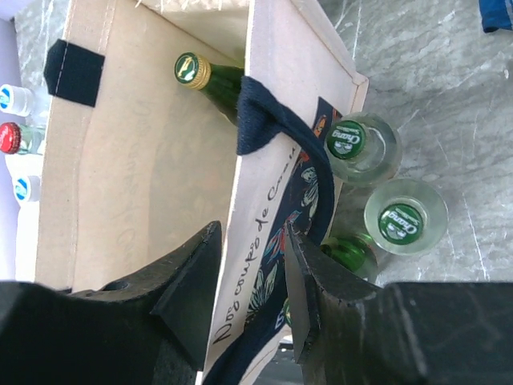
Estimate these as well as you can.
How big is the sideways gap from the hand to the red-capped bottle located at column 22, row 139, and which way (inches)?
8.1 inches left
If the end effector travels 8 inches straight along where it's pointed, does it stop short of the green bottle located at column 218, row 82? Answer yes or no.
no
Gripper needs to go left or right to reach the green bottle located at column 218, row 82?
left
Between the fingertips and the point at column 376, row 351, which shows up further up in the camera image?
the fingertips
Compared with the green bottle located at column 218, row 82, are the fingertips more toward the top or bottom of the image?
bottom
